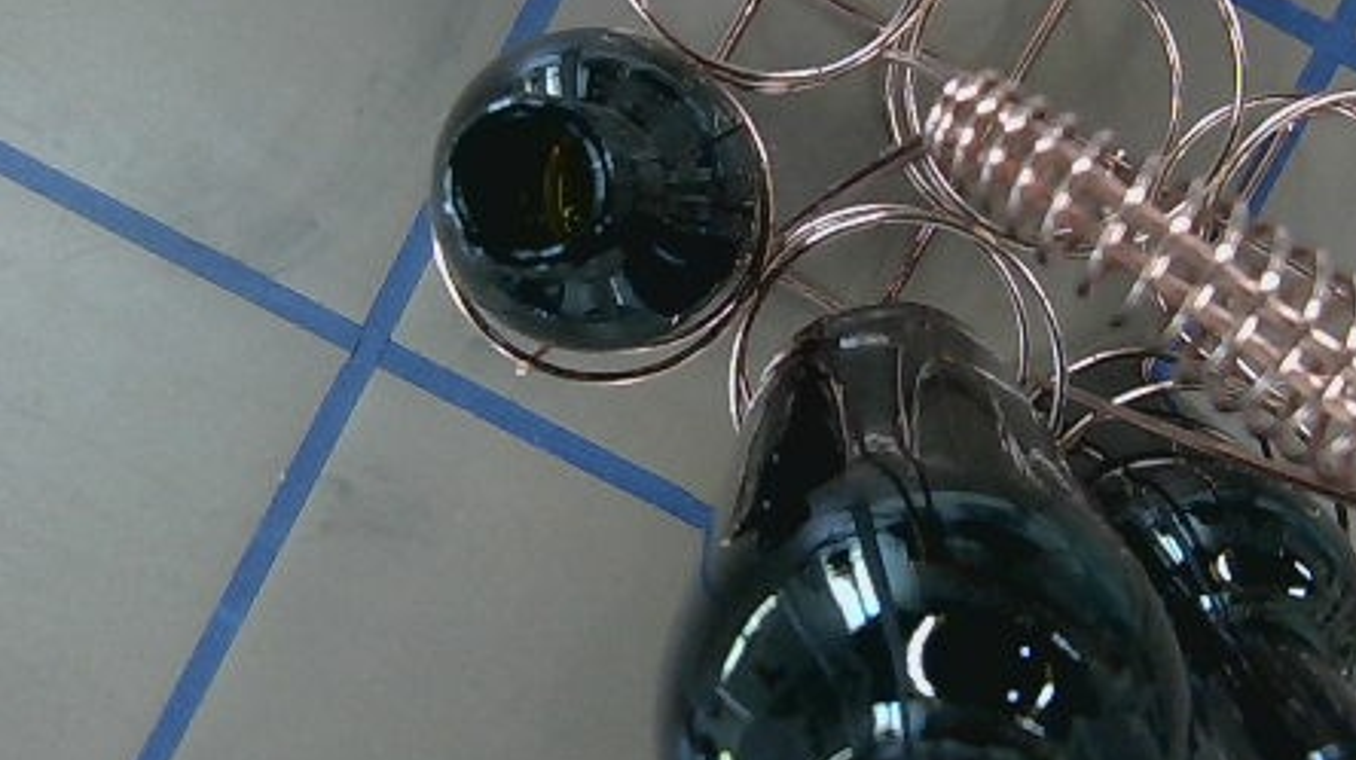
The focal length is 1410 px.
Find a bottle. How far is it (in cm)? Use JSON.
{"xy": [600, 206], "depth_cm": 21.5}
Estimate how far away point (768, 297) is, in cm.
46.7
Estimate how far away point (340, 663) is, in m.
0.476
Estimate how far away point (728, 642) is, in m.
0.195
